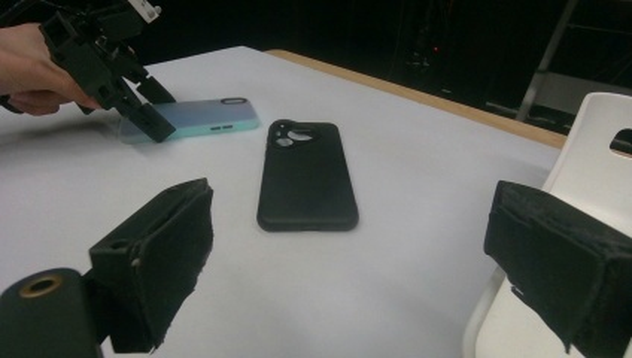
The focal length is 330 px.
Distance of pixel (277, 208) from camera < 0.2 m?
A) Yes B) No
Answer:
B)
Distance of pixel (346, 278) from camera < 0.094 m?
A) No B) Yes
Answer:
A)
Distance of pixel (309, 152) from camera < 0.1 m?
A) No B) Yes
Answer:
A)
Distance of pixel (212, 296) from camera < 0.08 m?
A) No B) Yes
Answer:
A)
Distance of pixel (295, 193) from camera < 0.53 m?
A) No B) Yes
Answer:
B)
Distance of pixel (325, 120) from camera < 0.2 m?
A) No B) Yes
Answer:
A)
